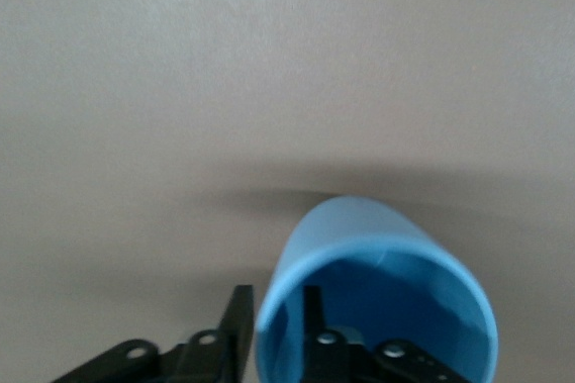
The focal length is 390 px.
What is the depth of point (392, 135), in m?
0.214
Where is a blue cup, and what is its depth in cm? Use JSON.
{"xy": [391, 283], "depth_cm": 20.7}
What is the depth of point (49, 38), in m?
0.207
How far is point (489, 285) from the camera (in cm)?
23.1
